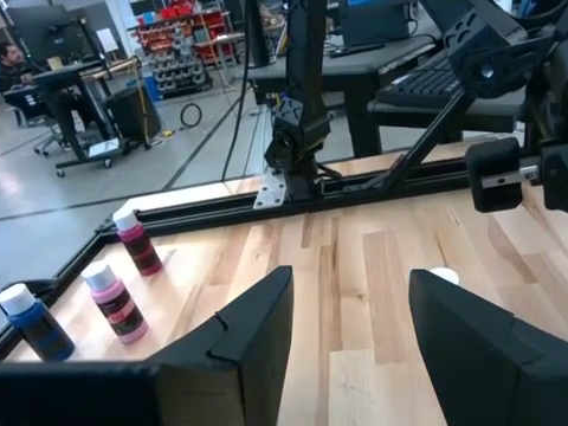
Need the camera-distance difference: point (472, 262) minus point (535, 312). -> Approximately 3.2 in
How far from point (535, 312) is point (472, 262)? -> Approximately 3.6 in
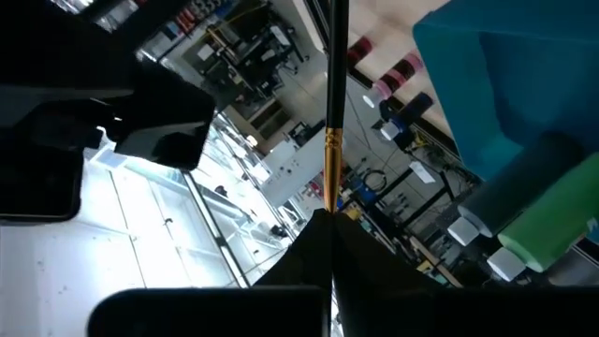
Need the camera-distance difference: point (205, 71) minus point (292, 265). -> Approximately 168.9 in
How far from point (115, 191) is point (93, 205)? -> Approximately 20.6 in
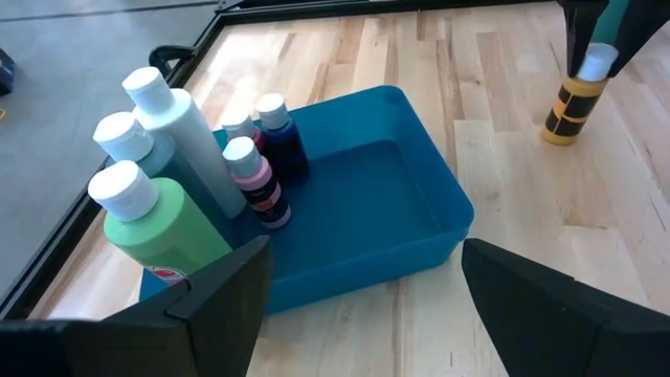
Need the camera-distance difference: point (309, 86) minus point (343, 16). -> Approximately -4.4 in
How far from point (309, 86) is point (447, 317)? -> Approximately 14.1 in
